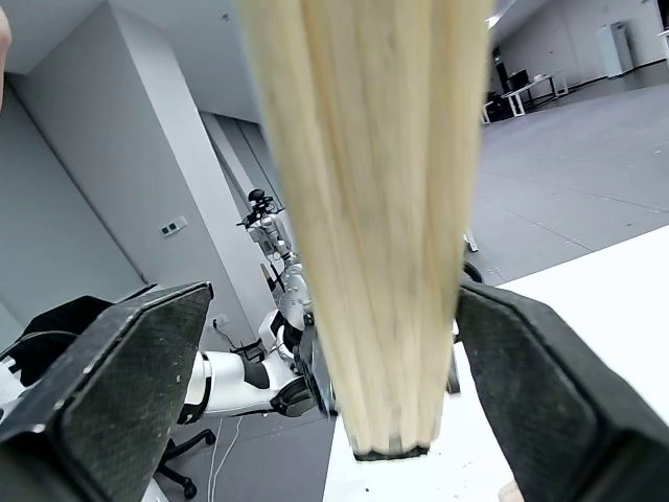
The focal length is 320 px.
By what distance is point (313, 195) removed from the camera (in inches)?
2.80

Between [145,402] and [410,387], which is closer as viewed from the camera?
[145,402]

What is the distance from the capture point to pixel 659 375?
349mm

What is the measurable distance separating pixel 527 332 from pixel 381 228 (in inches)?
1.44

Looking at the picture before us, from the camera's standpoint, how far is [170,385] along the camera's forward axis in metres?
0.078

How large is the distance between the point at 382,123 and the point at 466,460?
0.411m

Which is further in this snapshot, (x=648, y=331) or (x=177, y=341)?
(x=648, y=331)

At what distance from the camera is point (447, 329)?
0.092 meters

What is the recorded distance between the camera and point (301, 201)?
7.2 centimetres

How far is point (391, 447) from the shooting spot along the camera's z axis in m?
0.118

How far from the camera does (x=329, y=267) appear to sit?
79 millimetres

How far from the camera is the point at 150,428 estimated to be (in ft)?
0.228

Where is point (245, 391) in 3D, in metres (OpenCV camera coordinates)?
(-0.096, 0.135, 0.357)

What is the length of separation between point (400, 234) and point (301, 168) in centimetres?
2.7

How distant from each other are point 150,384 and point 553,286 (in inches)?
26.26

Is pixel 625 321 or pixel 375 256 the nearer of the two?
pixel 375 256

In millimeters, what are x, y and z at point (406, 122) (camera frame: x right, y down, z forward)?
(15, -30, 65)
